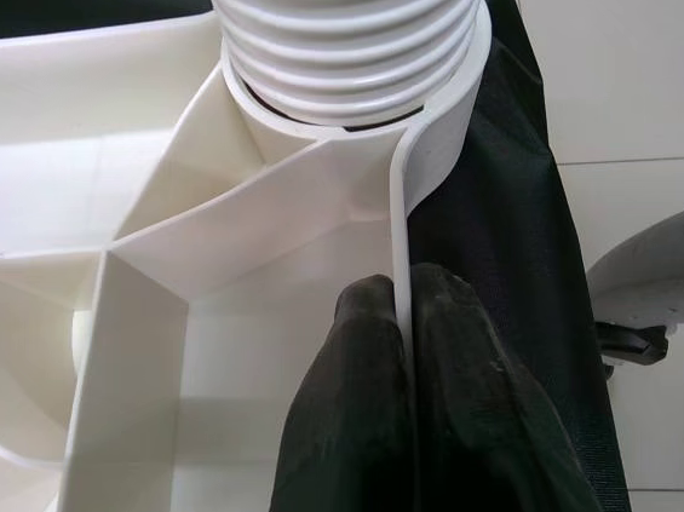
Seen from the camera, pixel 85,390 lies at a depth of 0.10 metres.
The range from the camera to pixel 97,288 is 0.12 metres.
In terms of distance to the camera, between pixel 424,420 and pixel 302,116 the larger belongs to pixel 302,116.
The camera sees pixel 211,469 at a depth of 0.13 metres.
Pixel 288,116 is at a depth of 0.11 metres.
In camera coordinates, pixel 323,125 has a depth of 0.11 metres.
